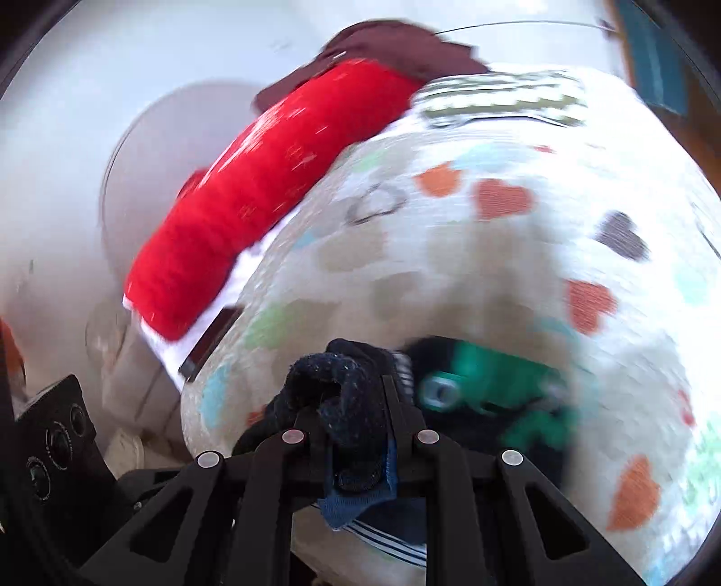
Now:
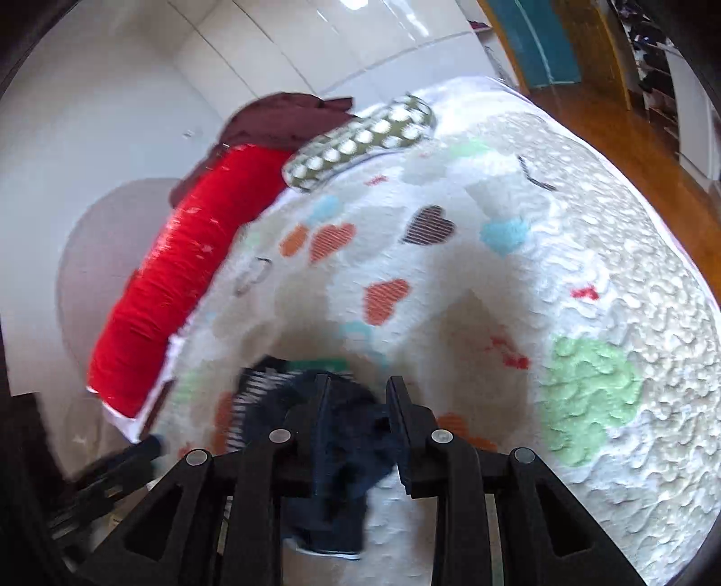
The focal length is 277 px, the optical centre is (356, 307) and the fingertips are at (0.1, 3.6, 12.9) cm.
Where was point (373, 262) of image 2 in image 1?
[567, 250]
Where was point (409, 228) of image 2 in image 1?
[600, 227]
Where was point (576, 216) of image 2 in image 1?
out of view
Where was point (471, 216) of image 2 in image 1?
[664, 248]
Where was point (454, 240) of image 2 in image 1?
[650, 265]
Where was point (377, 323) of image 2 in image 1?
[582, 332]
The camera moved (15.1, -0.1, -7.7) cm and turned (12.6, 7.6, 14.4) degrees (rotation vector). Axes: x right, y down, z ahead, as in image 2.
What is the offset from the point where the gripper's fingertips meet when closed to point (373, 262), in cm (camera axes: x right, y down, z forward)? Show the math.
In image 1: (567, 250)
Lens distortion: too large to triangulate
Estimated depth ≈ 33.3 cm
Right of the camera ≈ 2.2 cm
Down from the camera ≈ -5.5 cm
Offset = (right, down, depth) − fingertips = (2.2, -5.5, 33.3) − (0.1, 3.6, 12.9) = (2.1, -9.1, 20.4) cm
Would the fingertips close on that exact spot? no
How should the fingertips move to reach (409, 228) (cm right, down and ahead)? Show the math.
In image 1: (600, 227)
Lens distortion: too large to triangulate
Estimated depth ≈ 33.7 cm
Right of the camera ≈ 6.8 cm
Down from the camera ≈ -10.1 cm
Offset = (right, down, depth) − fingertips = (6.8, -10.1, 33.7) − (0.1, 3.6, 12.9) = (6.7, -13.7, 20.8) cm
Would the fingertips close on that exact spot? no
